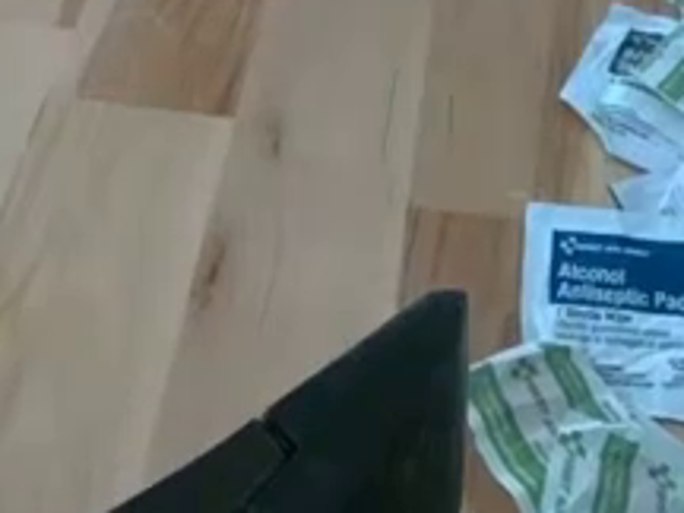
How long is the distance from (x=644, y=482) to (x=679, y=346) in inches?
1.48

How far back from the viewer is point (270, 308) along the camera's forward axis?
229mm

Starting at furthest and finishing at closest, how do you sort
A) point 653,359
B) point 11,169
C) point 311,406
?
point 11,169
point 653,359
point 311,406

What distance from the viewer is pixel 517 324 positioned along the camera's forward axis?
0.228 m

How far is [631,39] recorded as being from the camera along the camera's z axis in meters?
0.271

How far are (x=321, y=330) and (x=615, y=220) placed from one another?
7.4cm

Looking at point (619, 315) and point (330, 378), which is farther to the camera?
point (619, 315)

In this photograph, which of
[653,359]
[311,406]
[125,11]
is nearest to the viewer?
[311,406]

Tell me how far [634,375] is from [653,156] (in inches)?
2.41

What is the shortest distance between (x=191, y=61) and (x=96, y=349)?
0.080 meters

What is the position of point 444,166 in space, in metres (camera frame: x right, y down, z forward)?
(0.025, -0.022, 0.250)

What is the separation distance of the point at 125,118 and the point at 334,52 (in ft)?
0.178

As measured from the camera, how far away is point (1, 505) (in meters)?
0.207

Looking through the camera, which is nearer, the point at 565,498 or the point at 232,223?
the point at 565,498

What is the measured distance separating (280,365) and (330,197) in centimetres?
4.4

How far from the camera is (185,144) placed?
9.92 inches

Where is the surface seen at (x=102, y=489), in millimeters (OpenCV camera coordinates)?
(-44, 43, 209)

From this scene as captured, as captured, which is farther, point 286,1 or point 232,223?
point 286,1

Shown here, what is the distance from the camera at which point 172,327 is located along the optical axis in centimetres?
22.7

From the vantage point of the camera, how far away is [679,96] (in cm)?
25.8

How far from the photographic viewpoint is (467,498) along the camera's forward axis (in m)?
0.207

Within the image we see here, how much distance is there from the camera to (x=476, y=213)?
0.243 meters

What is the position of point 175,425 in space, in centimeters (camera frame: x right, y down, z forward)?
(-3.1, 3.3, 21.5)
